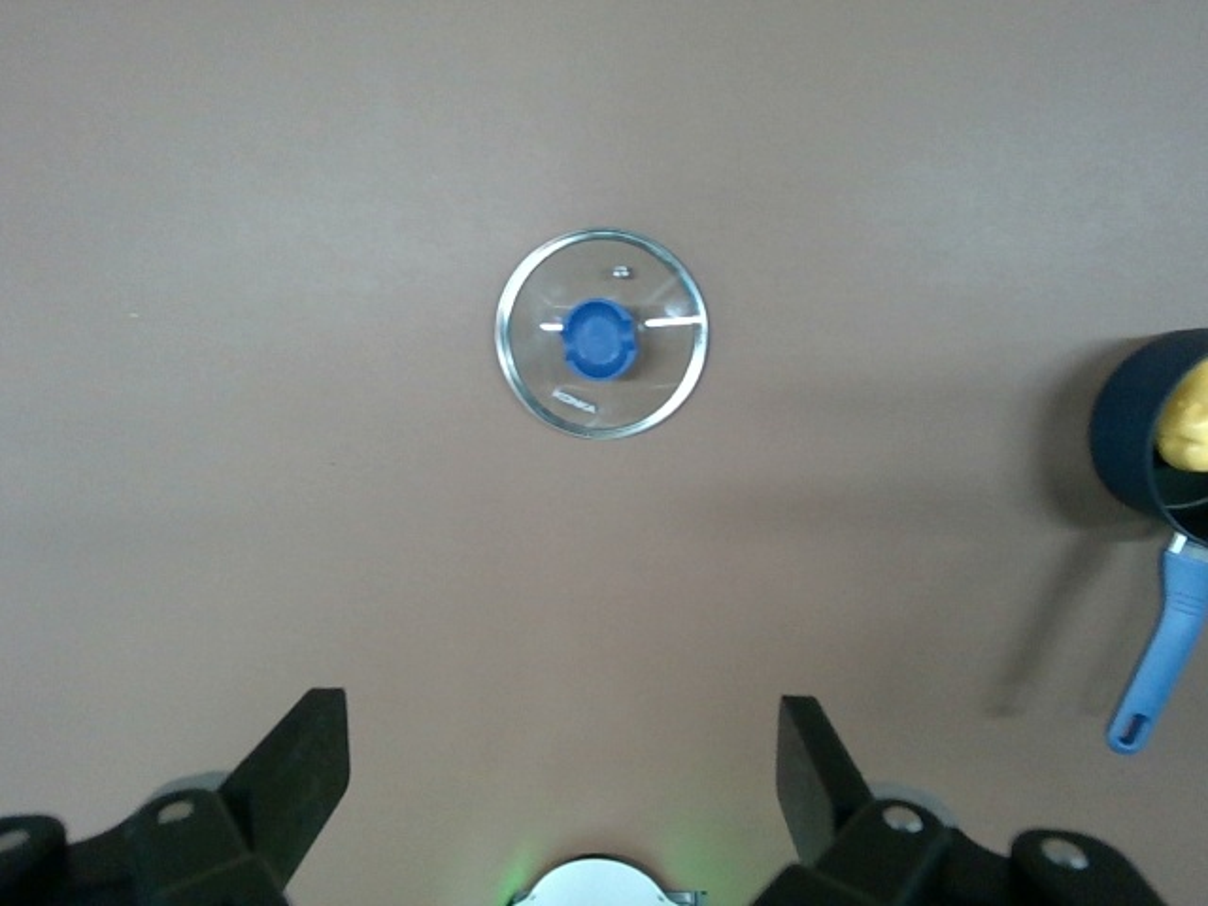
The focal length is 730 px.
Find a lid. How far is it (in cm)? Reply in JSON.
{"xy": [652, 369], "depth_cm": 61.5}
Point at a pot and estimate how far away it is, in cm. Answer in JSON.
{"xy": [1127, 444], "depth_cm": 55.8}
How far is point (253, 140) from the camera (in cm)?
58.6
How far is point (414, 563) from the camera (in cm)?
66.0
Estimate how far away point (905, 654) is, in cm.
66.3
